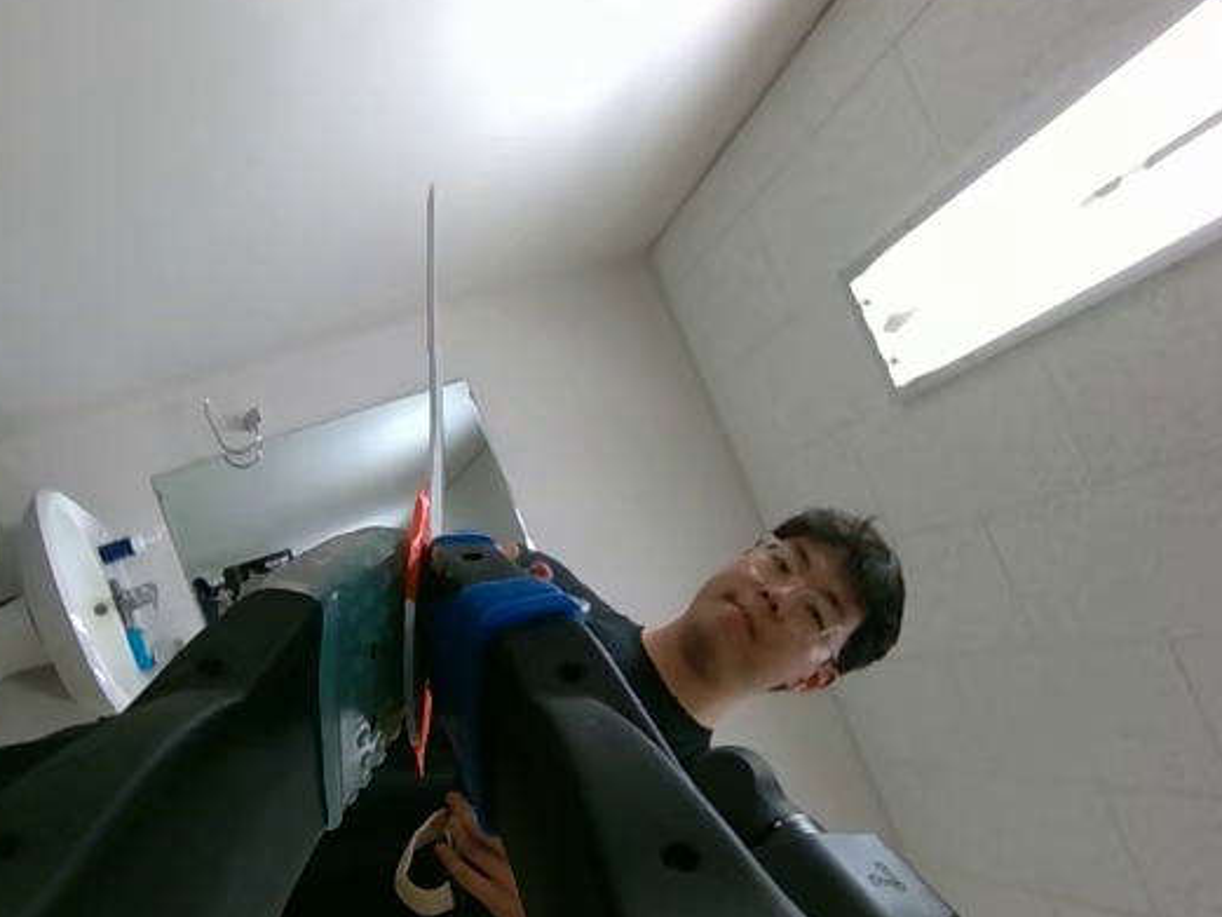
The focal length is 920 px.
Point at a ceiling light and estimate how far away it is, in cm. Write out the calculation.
Position in the image: (1054, 219)
Opposite edges: (1030, 138), (1131, 268)
Size in pixels = sqrt((1131 - 1030)^2 + (268 - 138)^2) = 165 px
Physical size: about 28.6 cm
Depth = focal length * physical size / size in pixels = 920 * 28.6 / 165 = 159.5 cm
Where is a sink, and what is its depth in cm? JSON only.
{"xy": [69, 594], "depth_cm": 211.3}
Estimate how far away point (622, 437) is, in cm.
277.0
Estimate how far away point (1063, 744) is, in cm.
208.5
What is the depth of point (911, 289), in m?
1.96
